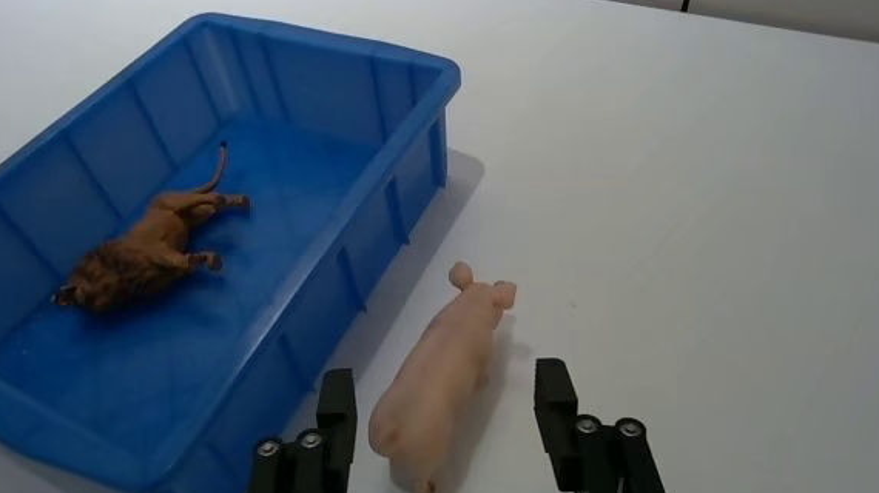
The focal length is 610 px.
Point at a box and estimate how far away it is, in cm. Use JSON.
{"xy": [401, 70], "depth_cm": 32.6}
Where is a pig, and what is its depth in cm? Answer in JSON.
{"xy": [438, 378], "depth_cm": 22.5}
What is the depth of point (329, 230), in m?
0.25
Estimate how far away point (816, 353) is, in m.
0.27
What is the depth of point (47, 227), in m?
0.31
